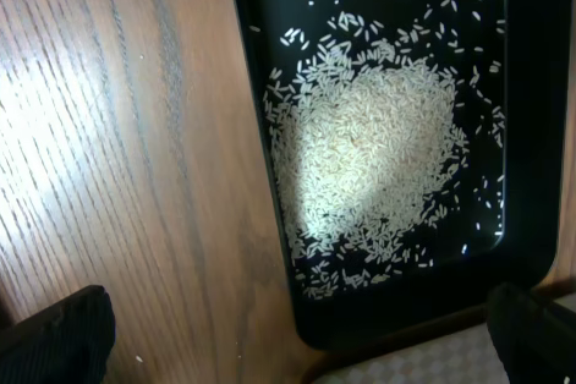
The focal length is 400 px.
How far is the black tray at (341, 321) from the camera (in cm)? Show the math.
Real span ≈ 19.2 cm
Edge pixels: (263, 146), (561, 146)
Apparent span = 561 − 263 = 298 px
Depth = focal length × real span ÷ apparent span = 400 × 19.2 ÷ 298 = 25.8 cm
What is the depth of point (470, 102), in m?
0.27
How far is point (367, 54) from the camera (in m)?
0.24
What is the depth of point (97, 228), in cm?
23.8
